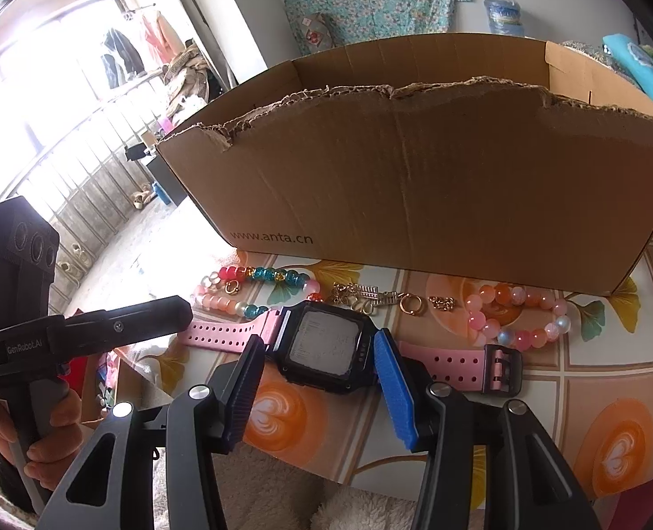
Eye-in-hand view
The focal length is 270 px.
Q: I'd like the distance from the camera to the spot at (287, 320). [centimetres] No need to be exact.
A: 14 centimetres.
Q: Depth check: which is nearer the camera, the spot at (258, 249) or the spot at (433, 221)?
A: The spot at (433, 221).
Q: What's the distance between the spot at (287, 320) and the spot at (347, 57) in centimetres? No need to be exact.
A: 29 centimetres.
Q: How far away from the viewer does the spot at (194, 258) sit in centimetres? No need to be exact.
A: 26 centimetres.
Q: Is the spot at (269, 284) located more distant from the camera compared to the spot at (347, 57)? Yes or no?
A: No.
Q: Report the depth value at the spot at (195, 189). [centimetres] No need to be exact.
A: 18 centimetres.
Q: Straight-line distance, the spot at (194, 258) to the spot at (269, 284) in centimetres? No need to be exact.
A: 11 centimetres.
